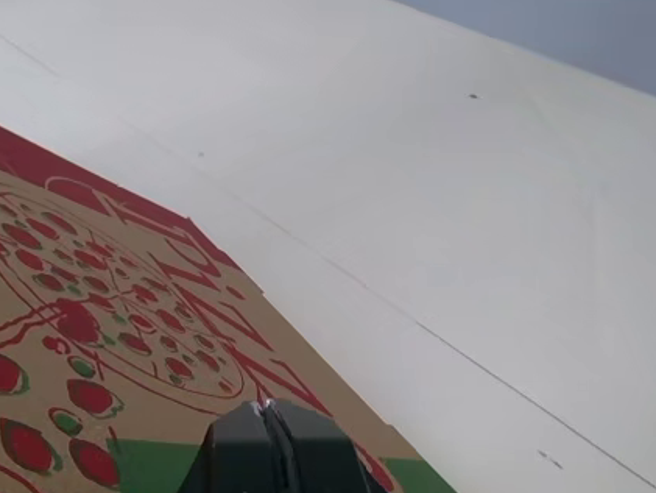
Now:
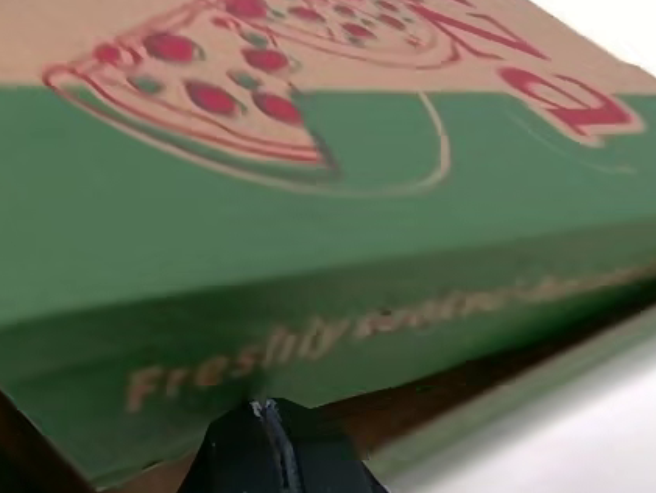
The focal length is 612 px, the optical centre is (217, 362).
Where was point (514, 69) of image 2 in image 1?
hidden
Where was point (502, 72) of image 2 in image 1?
hidden
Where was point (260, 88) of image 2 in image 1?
moved
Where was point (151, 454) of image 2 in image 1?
out of view
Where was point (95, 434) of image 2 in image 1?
out of view
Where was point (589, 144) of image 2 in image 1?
out of view
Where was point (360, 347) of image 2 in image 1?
out of view
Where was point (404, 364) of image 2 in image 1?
out of view
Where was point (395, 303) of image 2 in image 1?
out of view
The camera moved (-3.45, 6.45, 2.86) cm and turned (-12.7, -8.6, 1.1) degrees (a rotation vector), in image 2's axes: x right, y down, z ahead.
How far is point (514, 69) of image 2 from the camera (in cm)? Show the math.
In image 1: hidden, so can't triangulate
Estimated depth ≈ 15.4 cm
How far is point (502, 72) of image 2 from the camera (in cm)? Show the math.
In image 1: hidden, so can't triangulate
Estimated depth ≈ 14.9 cm
